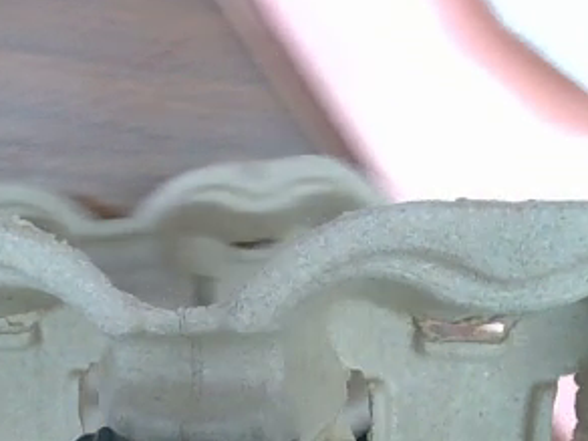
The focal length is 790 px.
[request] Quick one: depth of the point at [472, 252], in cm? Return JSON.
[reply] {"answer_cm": 12}
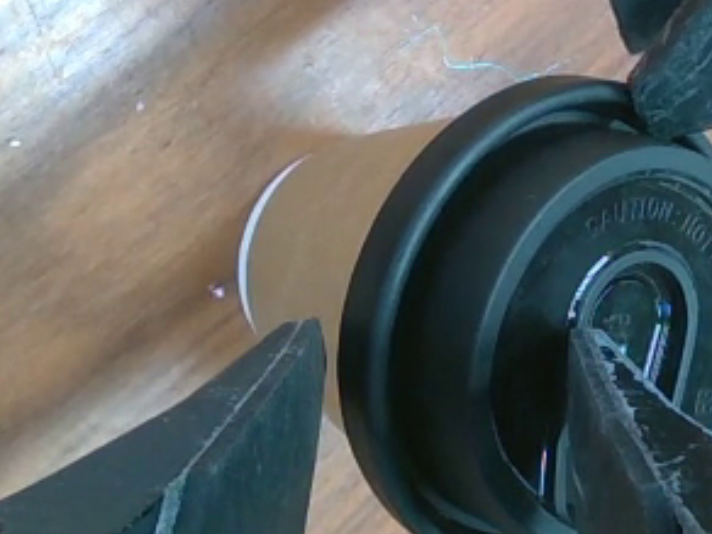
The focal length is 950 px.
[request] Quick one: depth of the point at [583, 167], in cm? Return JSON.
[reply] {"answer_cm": 14}
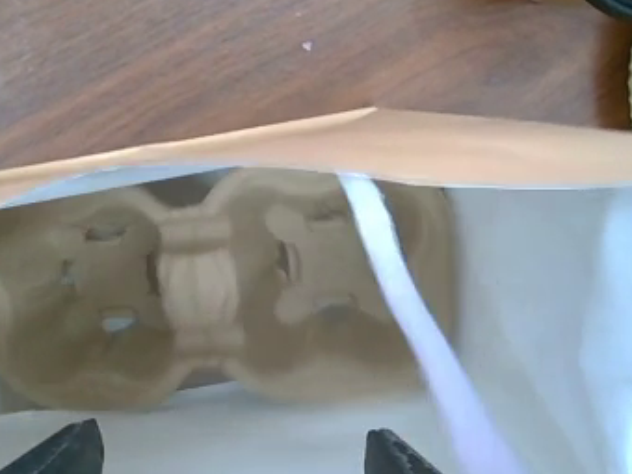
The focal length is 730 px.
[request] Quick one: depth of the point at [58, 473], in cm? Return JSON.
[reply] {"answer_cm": 11}
